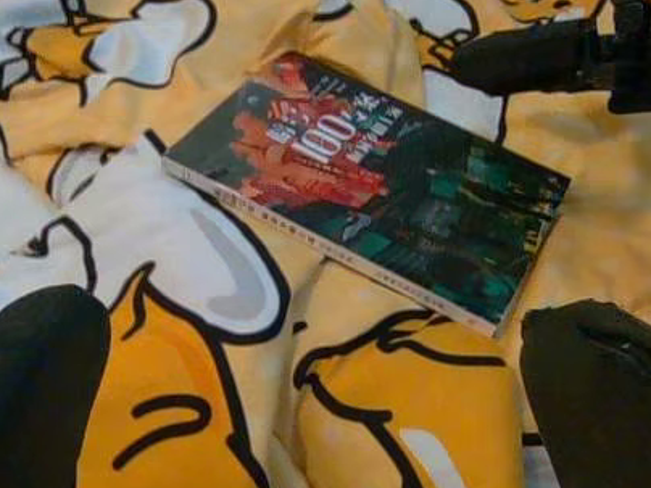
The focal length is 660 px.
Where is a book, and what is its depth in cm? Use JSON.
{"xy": [366, 182], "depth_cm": 36.6}
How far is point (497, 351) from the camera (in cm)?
29.3
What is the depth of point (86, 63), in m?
0.49
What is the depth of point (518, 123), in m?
0.42
